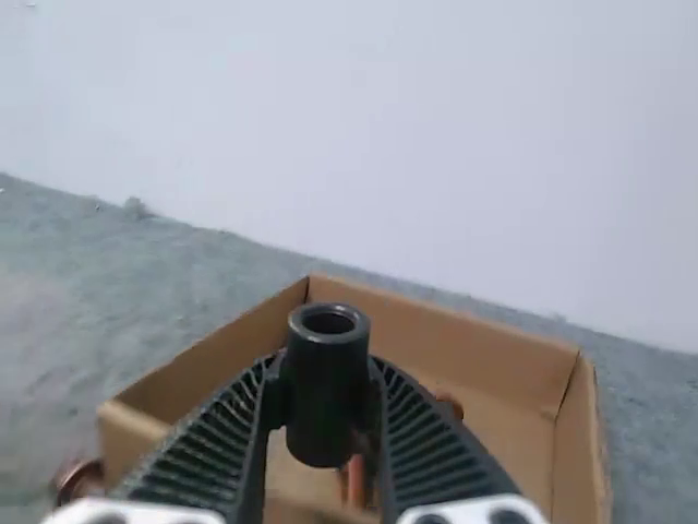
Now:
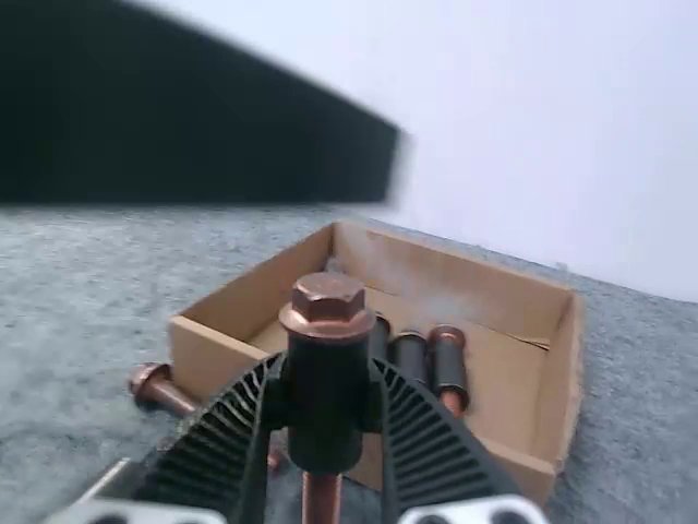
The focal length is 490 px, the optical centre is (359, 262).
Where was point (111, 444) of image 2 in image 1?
out of view
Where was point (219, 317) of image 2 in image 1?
[169, 395]
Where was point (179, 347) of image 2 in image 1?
[111, 440]
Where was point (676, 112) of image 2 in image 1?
[671, 154]
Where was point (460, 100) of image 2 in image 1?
[444, 146]
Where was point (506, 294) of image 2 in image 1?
[505, 354]
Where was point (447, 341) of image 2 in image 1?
hidden
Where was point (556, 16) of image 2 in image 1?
[540, 59]
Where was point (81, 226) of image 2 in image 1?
[29, 286]
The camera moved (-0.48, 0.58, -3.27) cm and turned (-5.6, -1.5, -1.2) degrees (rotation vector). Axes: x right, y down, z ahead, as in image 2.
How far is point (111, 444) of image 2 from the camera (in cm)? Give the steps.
Same point in image 1: out of view, so can't triangulate
Depth by eye ≈ 19.0 cm
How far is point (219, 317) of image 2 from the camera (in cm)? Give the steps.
Same point in image 1: (169, 395)
Lens distortion: small
Without the rotation = (169, 395) rotated by (5.6, 1.5, 1.2) degrees = (185, 340)
Disparity in x = 185 − 219 = -34 px
Pixels from centre = 185 − 359 = -174 px
Depth = (focal length × move right − pixels from centre × move ahead) ÷ disparity = (490 × (-0.48) − (-174) × (-3.27)) ÷ (-34) = (-235.2 − 568.98) ÷ (-34) = -804.18 ÷ (-34) = 23.7 cm
